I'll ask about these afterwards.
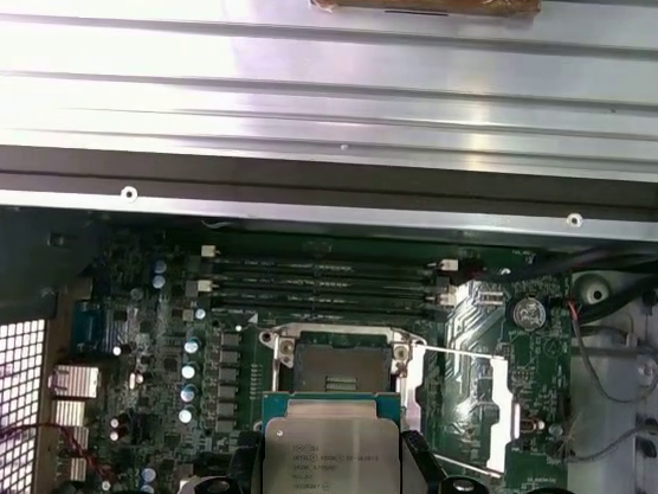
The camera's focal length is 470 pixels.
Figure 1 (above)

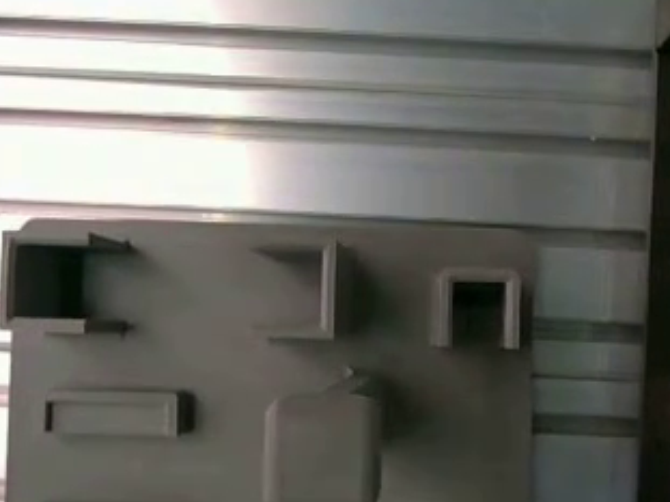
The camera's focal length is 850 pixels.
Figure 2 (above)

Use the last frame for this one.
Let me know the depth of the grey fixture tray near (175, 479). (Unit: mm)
360
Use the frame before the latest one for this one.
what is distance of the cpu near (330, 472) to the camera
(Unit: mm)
141
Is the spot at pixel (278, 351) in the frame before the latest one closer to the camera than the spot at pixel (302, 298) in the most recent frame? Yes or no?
yes
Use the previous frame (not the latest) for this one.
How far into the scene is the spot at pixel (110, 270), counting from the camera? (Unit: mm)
286
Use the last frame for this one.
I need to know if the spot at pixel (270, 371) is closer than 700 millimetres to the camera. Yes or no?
yes
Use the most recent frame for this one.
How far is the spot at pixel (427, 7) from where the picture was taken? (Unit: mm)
371
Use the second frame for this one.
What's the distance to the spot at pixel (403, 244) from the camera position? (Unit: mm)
358
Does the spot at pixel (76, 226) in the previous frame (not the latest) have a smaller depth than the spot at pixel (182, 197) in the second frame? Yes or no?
yes
